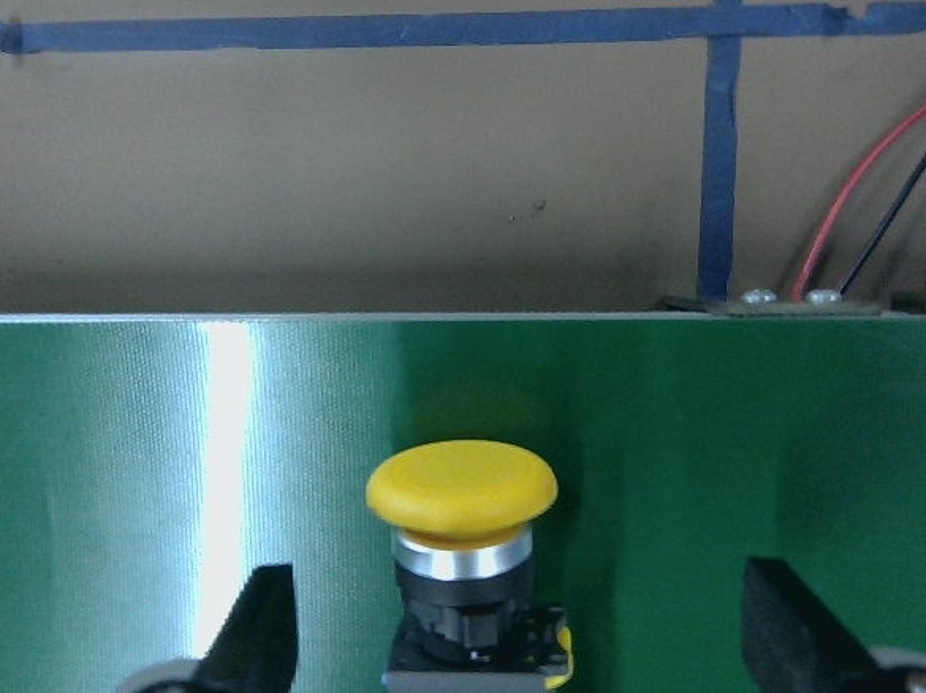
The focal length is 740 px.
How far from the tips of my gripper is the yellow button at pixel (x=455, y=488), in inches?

1.0 in

